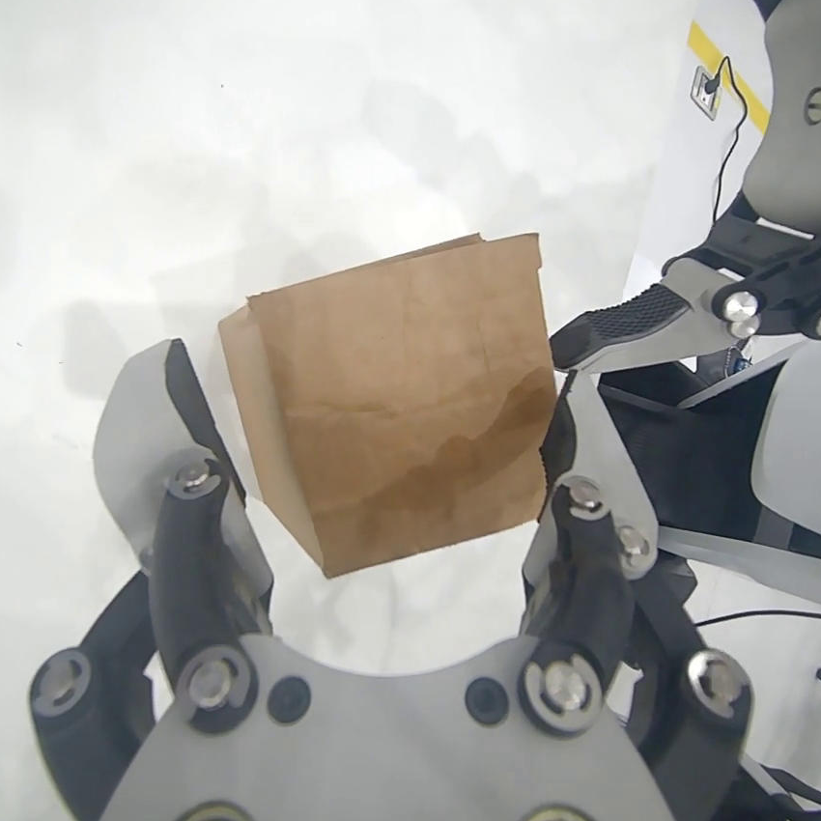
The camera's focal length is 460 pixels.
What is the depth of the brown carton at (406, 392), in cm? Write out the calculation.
Real span ≈ 8.2 cm
Endpoints: (371, 263), (447, 545)
Span in the image = √((447 − 371)² + (545 − 263)²) = 292 px
Distance = focal length × real span / span in the image = 460 × 8.2 / 292 = 12.9 cm
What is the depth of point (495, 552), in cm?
25.6
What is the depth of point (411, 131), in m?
0.229
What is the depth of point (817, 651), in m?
1.713
